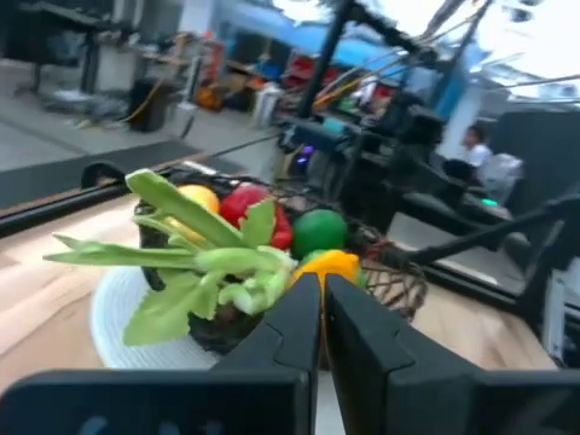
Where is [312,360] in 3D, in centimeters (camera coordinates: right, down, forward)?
(0.3, 2.3, 6.1)

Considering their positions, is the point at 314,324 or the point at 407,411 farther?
the point at 314,324

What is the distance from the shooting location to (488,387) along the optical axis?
0.035 meters

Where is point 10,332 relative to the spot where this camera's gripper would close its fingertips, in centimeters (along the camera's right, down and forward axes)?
(-27.7, 9.0, 25.8)

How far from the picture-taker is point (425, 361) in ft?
0.197

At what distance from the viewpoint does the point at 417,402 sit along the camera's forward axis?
48 mm

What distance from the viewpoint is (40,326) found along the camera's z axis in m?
0.389

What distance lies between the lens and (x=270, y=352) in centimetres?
6.3

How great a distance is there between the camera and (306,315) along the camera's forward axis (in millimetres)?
77

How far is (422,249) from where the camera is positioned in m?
0.679

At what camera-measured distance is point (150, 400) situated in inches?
1.36

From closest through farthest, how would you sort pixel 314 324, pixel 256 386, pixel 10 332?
pixel 256 386
pixel 314 324
pixel 10 332

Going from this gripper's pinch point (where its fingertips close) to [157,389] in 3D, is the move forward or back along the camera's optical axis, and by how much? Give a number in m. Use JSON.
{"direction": "back", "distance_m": 0.075}

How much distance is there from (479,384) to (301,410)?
0.017 meters

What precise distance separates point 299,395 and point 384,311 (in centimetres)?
4.8

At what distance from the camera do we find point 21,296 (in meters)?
0.417

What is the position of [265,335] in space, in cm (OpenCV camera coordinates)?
(-0.4, 2.1, 6.8)

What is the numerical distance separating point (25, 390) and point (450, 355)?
0.183 feet

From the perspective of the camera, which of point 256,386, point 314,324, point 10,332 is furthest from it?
point 10,332

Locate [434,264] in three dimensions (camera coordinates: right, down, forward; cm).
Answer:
(26.1, 8.4, 70.7)

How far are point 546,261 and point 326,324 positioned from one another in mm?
751

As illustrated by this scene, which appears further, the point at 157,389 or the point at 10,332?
the point at 10,332

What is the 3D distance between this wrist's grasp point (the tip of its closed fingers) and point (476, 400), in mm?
74

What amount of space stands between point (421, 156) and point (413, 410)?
57.8 centimetres

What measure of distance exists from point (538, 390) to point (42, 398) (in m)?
0.044

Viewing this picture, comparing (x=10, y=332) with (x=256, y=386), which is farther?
(x=10, y=332)
